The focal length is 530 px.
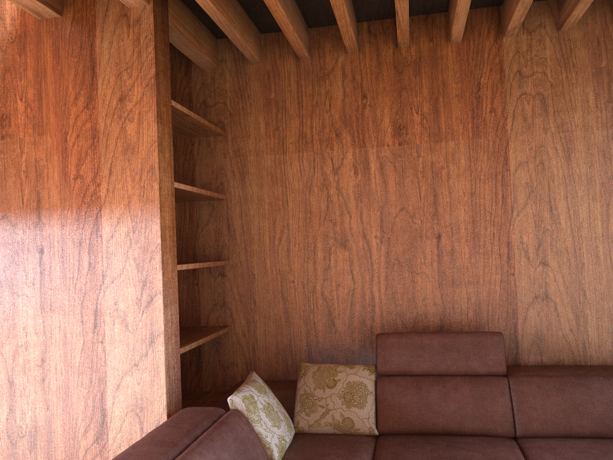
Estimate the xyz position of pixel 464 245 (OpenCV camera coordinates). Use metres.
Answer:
(0.80, 0.07, 2.85)

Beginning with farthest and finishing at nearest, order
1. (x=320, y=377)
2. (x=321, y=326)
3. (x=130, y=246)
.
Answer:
(x=321, y=326) → (x=320, y=377) → (x=130, y=246)

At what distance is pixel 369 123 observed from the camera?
2960mm

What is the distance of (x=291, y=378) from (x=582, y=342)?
61.5 inches

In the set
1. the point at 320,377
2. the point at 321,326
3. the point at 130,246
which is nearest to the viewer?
the point at 130,246

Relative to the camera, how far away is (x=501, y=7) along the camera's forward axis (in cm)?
284

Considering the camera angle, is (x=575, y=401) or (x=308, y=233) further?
(x=308, y=233)

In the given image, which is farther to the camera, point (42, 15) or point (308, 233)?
point (308, 233)

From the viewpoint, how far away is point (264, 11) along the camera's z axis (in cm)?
280

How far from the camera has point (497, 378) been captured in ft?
8.37

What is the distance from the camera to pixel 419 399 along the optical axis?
8.37ft

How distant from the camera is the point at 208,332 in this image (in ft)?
9.41

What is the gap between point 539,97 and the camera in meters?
2.80

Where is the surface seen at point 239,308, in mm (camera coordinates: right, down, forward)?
(-437, 438, 3071)

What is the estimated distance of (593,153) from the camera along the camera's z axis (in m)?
2.75

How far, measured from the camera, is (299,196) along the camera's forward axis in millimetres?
3022

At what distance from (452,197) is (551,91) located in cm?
75

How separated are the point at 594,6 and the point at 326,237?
185 centimetres

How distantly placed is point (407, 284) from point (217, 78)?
1.63 metres

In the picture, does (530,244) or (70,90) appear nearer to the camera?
(70,90)

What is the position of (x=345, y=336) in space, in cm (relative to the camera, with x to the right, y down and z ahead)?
(17, 58, 296)

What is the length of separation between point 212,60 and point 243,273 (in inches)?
48.5

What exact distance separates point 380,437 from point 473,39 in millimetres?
2113
